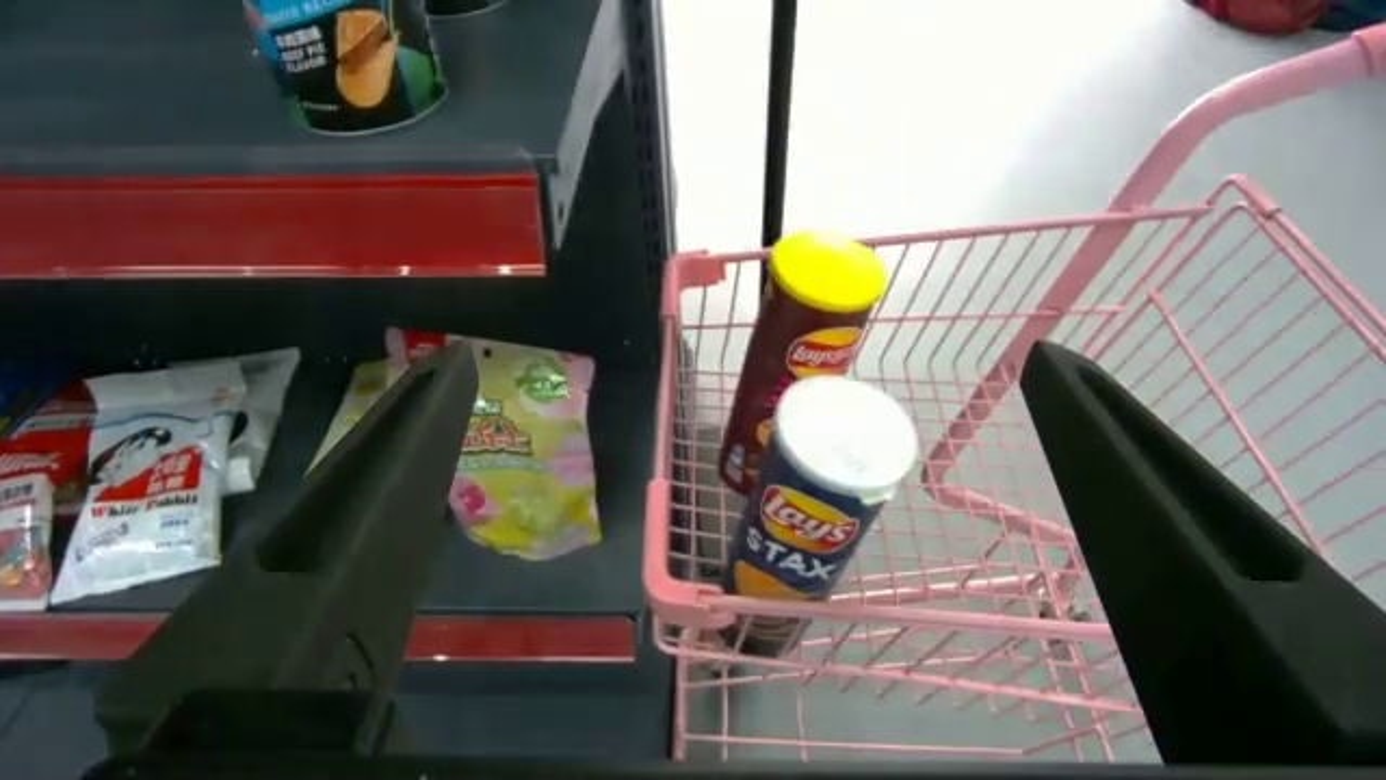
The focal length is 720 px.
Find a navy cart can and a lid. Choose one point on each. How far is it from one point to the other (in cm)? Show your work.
Navy cart can: pixel (845, 443), depth: about 33.0 cm
Lid: pixel (826, 267), depth: about 42.4 cm
Offset in the image plane: about 9.8 cm
Depth offset = 42.4 - 33.0 = 9.4 cm
Straight-line distance = sqrt(offset in the image plane^2 + depth offset^2) = sqrt(9.8^2 + 9.4^2) = 13.6 cm
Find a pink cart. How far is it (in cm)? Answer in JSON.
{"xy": [1272, 358], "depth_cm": 151.5}
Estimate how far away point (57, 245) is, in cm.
29.4
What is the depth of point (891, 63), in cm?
240.1
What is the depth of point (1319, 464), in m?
1.36
